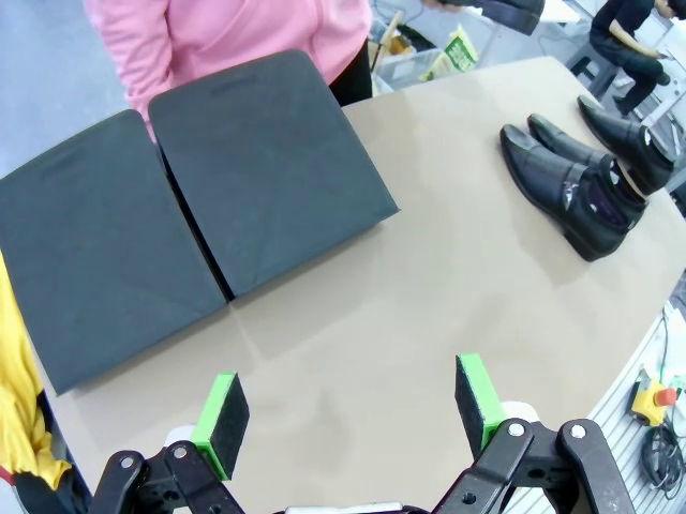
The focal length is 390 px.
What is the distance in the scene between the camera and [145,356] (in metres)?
0.394

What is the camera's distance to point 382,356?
1.460 feet

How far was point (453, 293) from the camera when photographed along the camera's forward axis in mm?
492

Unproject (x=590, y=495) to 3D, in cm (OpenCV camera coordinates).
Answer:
(5.5, 5.2, 6.4)

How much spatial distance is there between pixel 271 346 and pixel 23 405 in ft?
2.182

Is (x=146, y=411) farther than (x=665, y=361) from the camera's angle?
No

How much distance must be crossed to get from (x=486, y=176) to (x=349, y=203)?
27.0cm

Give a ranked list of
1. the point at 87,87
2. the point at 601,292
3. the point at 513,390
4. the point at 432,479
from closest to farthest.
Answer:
1. the point at 432,479
2. the point at 513,390
3. the point at 601,292
4. the point at 87,87

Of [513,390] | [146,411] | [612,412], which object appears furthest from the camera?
[612,412]

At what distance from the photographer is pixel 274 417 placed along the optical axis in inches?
15.67

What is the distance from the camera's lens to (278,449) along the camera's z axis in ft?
1.262

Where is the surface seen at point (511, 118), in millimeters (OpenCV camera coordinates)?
(313, -273, 650)

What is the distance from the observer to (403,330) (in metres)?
0.461

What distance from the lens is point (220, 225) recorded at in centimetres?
38.7

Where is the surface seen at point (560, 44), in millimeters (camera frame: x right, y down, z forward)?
(1727, -1763, 2438)

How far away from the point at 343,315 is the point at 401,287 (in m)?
0.083

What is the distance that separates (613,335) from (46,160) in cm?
82.0

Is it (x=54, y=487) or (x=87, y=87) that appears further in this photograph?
(x=87, y=87)

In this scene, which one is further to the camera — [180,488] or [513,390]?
[513,390]

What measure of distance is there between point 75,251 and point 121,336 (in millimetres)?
103

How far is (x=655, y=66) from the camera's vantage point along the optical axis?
1419mm

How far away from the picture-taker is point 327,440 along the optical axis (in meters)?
0.398

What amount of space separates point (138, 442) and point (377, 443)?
0.882 feet
